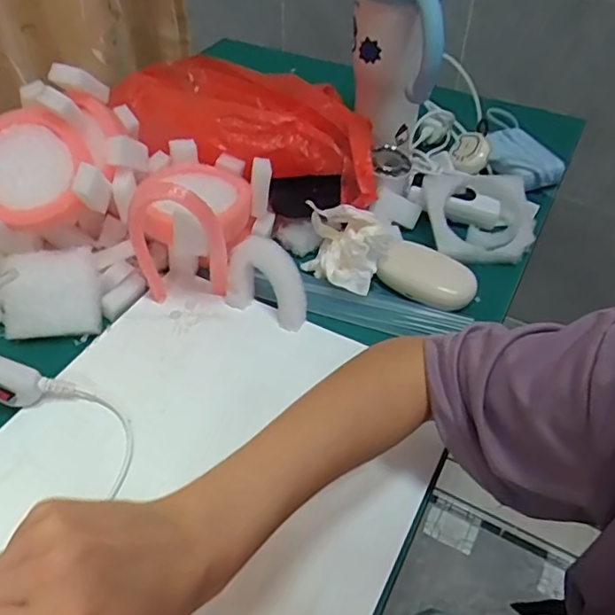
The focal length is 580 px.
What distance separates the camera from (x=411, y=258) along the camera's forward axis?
544 mm

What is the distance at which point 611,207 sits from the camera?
1179 millimetres

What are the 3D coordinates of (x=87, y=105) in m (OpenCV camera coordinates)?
(-0.194, -0.178, 0.507)

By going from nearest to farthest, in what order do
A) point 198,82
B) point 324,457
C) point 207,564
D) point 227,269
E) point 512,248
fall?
point 207,564 < point 324,457 < point 227,269 < point 512,248 < point 198,82

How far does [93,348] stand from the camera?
1.590 feet

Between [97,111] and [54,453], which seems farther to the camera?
[97,111]

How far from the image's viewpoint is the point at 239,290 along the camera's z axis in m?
0.517

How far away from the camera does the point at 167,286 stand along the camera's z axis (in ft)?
1.826

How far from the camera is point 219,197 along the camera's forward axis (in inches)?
21.07

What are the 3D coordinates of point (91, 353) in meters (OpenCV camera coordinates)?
(-0.181, 0.038, 0.482)

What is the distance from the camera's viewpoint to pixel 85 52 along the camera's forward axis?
78.0 cm

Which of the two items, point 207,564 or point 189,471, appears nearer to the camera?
point 207,564

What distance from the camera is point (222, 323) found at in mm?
512

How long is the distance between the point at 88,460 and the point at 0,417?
0.091m

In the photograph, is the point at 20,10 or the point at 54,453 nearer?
the point at 54,453

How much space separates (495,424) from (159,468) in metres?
0.241

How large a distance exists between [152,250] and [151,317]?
0.078m

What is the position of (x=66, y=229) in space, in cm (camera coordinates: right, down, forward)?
(-23.0, -7.5, 55.1)

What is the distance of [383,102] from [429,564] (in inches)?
33.12

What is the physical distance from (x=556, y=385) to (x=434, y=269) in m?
0.254

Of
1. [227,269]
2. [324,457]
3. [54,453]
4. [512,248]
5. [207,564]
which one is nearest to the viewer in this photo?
[207,564]

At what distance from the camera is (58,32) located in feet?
2.489

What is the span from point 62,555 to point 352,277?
1.234ft
